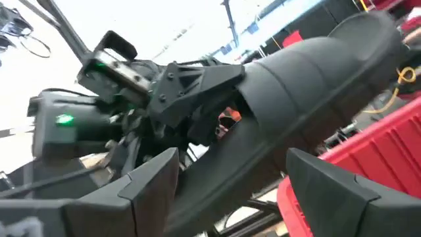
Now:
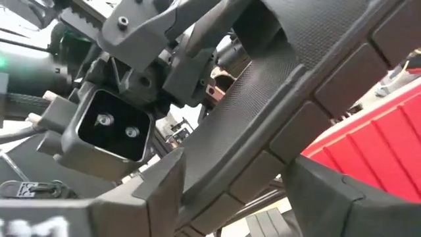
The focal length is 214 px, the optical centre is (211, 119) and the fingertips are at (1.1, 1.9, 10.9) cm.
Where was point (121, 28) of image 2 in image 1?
[161, 101]
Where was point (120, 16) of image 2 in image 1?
[161, 93]
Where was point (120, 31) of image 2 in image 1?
[161, 102]
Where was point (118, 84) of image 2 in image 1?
[154, 134]
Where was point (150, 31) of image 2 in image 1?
[182, 104]
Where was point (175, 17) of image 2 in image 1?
[197, 97]
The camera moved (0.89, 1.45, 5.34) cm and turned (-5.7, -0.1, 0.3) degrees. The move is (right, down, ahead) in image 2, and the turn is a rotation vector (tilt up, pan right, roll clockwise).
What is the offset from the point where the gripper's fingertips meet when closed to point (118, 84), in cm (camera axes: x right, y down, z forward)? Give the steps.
Match in image 1: (154, 134)
Lens distortion: small
Without the rotation = (154, 134) rotated by (5.7, 0.1, -0.3) degrees = (155, 113)
Parallax in x = 155 − 118 = 37 px
Pixels from centre = 155 − 211 = -56 px
Depth = (focal length × move right − pixels from centre × move ahead) / parallax = (214 × 0.89 − (-56) × 5.34) / 37 = (190.46 − (-299.04)) / 37 = 489.5 / 37 = 13.2 cm
Right of the camera = (x − centre x) × depth / focal length = (118 − 211) × 13.2 / 214 = -5.7 cm
Down from the camera = (y − centre y) × depth / focal length = (84 − 119) × 13.2 / 214 = -2.2 cm
Offset = (right, down, depth) − fingertips = (-5.7, -2.2, 13.2) − (1.1, 1.9, 10.9) = (-6.8, -4.1, 2.3) cm
Would the fingertips close on that exact spot? no
